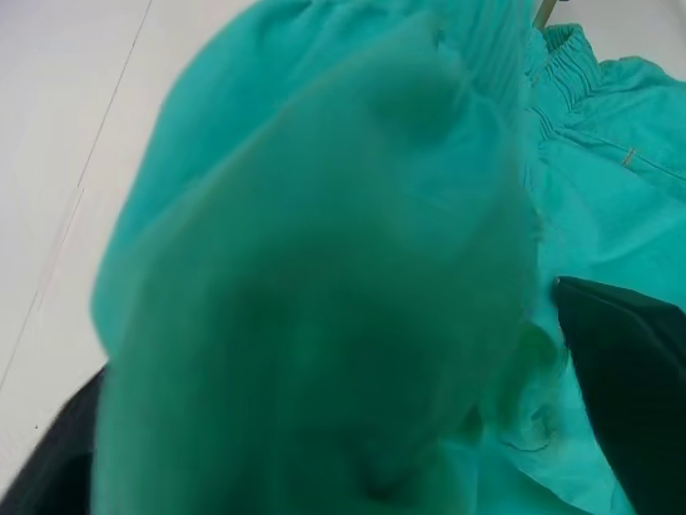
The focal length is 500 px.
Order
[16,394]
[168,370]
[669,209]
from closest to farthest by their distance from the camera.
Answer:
[168,370] → [669,209] → [16,394]

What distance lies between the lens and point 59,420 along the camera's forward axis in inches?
2.74

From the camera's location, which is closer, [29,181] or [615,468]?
[615,468]

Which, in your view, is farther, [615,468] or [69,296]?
[69,296]

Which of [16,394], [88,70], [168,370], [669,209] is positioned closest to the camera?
[168,370]

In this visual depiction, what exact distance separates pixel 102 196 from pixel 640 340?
29.9 cm

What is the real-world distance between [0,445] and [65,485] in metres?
0.224

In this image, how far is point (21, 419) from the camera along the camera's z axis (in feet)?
0.789

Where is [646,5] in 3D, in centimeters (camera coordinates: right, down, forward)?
(18.0, -15.0, 28.2)

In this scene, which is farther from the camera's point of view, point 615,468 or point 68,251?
point 68,251

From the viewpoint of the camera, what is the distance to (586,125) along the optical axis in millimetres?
149

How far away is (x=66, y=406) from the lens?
7.1 cm

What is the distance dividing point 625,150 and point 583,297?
3.24 inches

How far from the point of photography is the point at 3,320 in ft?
0.879

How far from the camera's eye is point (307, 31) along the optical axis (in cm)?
7.8

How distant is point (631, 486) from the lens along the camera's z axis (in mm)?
73

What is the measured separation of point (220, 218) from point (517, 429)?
7.2cm

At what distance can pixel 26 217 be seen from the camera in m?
0.300

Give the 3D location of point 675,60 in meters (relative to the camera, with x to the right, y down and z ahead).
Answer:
(0.183, -0.108, 0.262)

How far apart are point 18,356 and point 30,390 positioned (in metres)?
0.022

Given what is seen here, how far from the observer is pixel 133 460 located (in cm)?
6.5

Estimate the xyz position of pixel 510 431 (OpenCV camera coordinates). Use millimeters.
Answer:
(34, 36, 101)
